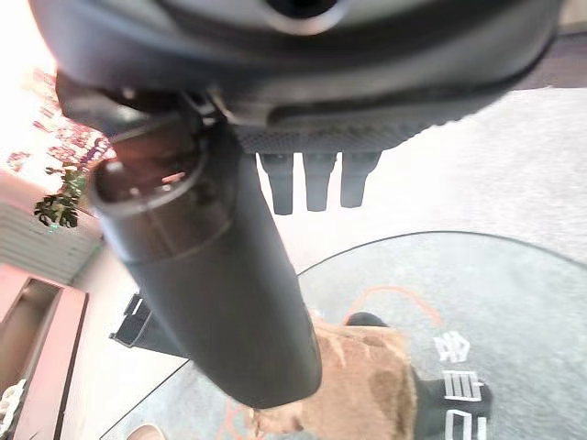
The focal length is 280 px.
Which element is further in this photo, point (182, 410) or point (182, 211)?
point (182, 410)

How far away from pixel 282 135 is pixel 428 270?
0.297 meters

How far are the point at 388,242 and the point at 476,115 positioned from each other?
27.21 inches

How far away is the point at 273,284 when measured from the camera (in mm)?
73

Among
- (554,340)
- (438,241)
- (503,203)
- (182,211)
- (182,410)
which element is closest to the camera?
(182,211)

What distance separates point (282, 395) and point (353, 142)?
81mm

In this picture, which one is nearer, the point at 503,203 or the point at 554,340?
the point at 554,340

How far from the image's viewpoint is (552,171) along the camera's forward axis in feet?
1.960

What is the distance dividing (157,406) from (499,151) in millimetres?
947

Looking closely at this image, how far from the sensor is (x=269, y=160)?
96 millimetres

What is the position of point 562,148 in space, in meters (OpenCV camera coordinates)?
(0.602, -0.174, 0.605)

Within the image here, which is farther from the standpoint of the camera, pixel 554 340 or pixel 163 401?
pixel 163 401

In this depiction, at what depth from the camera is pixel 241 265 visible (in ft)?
0.216

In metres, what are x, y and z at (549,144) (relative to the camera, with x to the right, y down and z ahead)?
(0.593, -0.188, 0.628)

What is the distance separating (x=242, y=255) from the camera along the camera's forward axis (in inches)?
2.56

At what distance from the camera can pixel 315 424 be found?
24.4cm

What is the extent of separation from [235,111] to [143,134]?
0.061 ft

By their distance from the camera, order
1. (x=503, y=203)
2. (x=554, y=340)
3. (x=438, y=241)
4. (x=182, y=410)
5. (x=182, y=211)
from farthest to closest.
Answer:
(x=503, y=203) → (x=182, y=410) → (x=438, y=241) → (x=554, y=340) → (x=182, y=211)

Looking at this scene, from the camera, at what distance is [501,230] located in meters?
0.614

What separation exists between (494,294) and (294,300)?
0.840 ft

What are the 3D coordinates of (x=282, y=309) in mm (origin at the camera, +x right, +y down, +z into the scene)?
(-2, 23, 77)

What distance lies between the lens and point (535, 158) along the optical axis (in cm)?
63.6

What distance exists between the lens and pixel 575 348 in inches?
7.82
